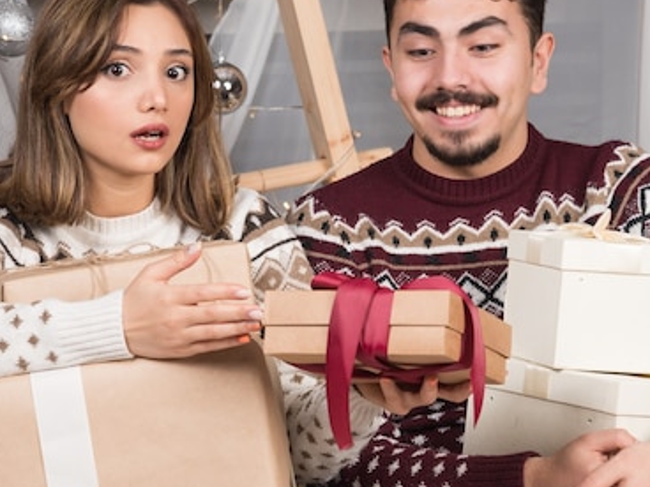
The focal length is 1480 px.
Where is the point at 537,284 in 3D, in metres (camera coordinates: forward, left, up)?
(1.41, -0.20, -0.04)

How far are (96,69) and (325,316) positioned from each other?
452 mm

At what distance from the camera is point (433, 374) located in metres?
1.21

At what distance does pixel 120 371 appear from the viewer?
48.2 inches

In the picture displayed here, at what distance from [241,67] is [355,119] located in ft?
0.73

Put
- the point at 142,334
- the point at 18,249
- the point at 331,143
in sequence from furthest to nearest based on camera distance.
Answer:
the point at 331,143 → the point at 18,249 → the point at 142,334

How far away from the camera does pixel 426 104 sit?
1633 millimetres

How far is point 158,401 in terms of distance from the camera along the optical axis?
4.05 feet

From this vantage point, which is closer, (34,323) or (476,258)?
(34,323)

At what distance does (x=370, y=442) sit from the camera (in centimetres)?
152

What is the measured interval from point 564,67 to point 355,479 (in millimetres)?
1222

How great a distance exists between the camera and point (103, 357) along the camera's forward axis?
125cm

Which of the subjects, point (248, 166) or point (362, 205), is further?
point (248, 166)

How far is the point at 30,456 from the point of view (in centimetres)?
123

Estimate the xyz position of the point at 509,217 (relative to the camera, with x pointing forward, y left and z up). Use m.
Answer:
(1.63, -0.20, 0.03)

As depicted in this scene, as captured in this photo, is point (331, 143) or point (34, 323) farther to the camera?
point (331, 143)

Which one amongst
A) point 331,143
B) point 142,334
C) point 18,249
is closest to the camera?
point 142,334

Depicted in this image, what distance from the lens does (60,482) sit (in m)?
1.23

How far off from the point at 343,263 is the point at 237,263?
13.7 inches

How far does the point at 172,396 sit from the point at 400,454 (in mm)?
337

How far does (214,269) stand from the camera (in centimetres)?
129

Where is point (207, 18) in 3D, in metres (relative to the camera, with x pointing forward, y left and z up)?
(2.63, 0.21, 0.40)

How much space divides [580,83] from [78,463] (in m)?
1.52
